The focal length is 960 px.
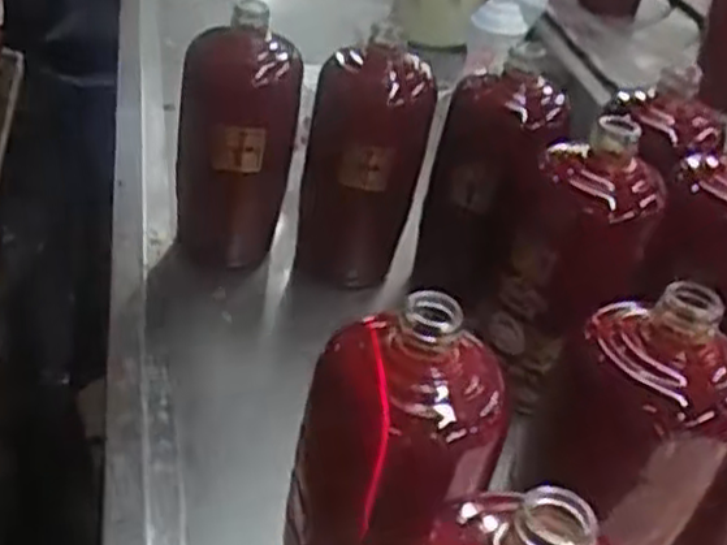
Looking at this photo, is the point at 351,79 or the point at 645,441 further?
the point at 351,79

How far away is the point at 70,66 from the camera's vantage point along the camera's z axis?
1519mm

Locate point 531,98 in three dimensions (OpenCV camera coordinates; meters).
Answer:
(0.112, -0.118, 0.667)

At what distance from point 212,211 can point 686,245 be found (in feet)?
1.102

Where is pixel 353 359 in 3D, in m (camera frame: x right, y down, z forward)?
(-0.005, 0.037, 0.413)

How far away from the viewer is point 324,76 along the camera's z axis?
698mm

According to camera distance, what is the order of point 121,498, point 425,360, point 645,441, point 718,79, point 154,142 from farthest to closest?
point 718,79 > point 154,142 > point 121,498 > point 645,441 > point 425,360

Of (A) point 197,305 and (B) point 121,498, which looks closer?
(B) point 121,498

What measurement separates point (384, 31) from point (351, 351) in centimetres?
31.6

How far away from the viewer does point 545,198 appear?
0.594 meters

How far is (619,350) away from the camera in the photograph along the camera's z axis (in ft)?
1.467

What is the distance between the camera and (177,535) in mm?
499

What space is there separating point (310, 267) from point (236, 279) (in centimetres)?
6.1

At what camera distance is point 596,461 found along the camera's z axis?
454 mm

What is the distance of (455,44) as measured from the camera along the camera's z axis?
1.163 meters

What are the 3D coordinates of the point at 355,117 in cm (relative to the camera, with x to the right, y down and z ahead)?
(-0.6, -10.6, 66.2)

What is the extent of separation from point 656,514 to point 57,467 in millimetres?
516

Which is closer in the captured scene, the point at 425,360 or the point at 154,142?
the point at 425,360

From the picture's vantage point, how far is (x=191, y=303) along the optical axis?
2.231ft

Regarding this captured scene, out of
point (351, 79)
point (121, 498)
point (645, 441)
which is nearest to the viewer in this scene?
point (645, 441)

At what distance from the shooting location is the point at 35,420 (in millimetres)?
783

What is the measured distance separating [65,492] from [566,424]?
498 mm

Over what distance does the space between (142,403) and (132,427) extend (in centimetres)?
1.9
